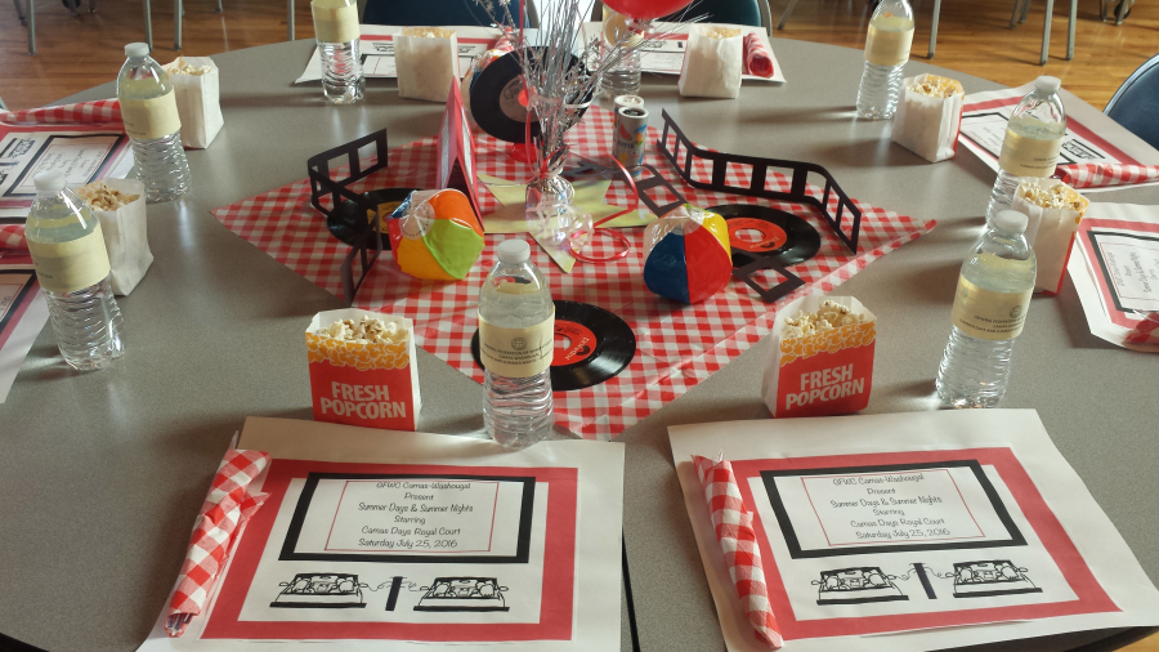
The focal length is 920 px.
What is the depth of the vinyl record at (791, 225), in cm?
147.6
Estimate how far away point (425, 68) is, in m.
1.854
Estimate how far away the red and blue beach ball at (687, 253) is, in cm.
128.9
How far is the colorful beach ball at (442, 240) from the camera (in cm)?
132.3
